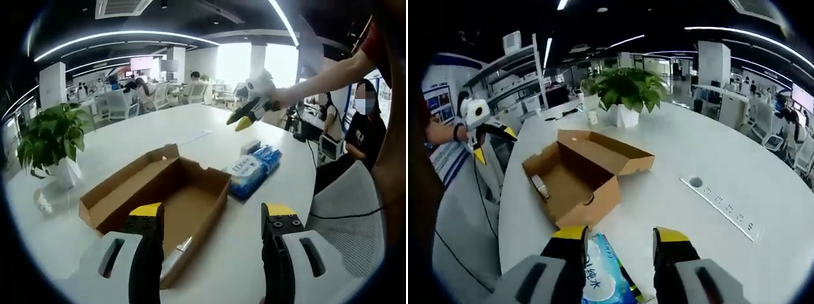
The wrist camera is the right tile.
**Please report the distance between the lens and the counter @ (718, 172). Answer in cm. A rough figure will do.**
34 cm

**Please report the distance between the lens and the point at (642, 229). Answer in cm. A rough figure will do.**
25 cm

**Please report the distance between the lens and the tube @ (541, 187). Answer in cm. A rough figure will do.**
36 cm

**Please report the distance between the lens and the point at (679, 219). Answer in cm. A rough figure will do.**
25 cm

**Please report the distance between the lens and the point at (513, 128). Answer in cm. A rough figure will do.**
99 cm

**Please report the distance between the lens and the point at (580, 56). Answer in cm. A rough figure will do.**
494 cm

